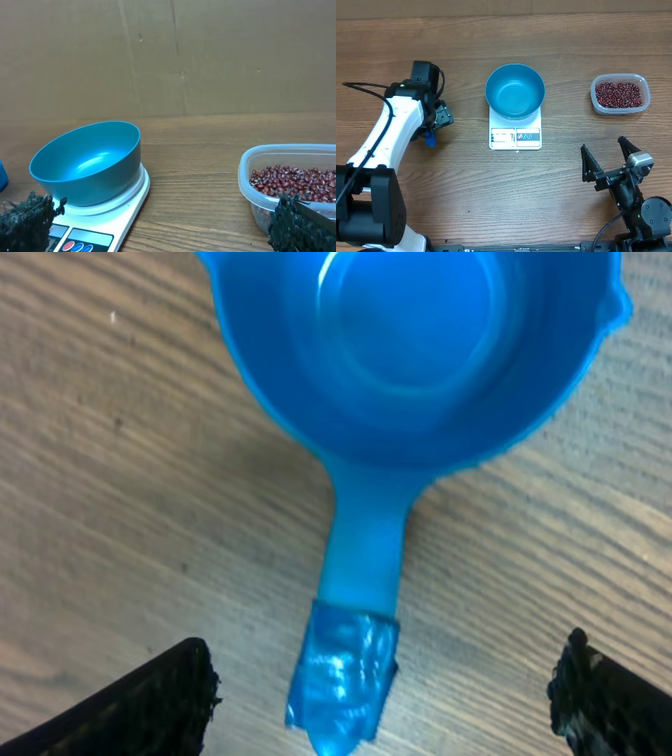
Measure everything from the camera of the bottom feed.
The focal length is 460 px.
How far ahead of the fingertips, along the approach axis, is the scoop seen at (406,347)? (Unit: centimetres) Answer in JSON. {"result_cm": 8.1}
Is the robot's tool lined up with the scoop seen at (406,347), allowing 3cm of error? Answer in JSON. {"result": false}
